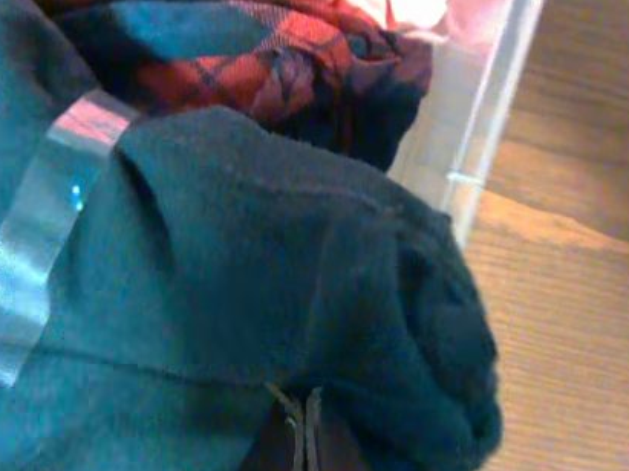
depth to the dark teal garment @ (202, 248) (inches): 3.9
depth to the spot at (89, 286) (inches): 4.0
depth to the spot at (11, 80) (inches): 4.1
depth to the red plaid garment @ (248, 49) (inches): 5.5
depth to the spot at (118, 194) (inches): 4.0
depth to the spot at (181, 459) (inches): 4.1
